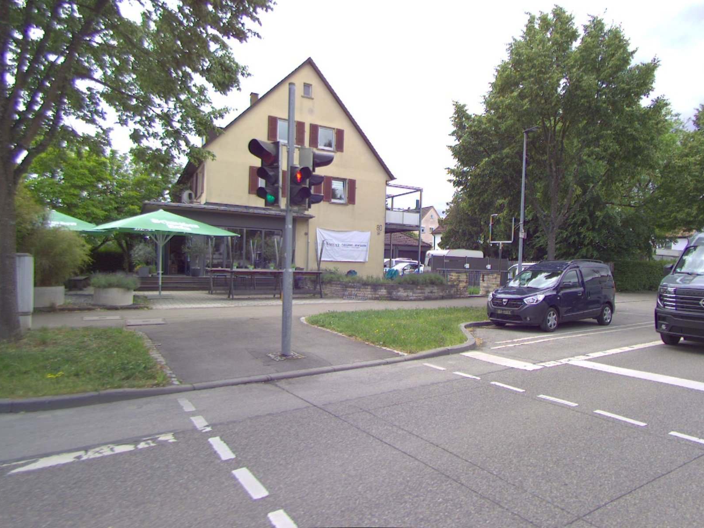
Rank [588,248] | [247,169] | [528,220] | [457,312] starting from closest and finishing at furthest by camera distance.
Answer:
[457,312]
[247,169]
[588,248]
[528,220]

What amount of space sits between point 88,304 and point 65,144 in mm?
3950

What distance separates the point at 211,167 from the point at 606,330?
17.9 metres

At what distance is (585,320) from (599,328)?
1780 millimetres

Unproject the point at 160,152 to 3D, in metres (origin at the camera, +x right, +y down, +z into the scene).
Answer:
(-4.49, -2.52, 10.34)

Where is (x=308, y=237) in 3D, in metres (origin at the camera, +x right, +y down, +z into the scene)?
(-2.34, -1.39, 23.49)

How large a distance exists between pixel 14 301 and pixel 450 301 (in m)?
12.8

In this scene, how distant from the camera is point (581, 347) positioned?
326 inches

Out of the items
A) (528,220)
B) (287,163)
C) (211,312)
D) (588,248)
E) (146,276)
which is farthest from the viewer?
(528,220)

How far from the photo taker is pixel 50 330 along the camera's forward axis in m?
8.00

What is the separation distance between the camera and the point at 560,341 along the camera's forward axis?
8835 mm

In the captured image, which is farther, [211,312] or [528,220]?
[528,220]

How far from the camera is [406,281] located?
17.4 m

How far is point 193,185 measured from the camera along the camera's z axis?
24.0m

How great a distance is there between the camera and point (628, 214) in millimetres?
30626

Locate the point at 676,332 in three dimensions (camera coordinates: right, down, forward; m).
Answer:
(7.08, 1.44, 9.23)

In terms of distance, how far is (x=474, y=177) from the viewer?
15.9 meters

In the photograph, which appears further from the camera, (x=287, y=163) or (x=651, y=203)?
(x=651, y=203)

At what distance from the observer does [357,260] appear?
81.6ft

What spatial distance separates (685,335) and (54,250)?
50.7ft

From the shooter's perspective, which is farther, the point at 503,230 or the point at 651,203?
the point at 503,230

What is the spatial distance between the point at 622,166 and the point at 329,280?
475 inches

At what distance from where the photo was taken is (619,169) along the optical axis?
55.1 ft
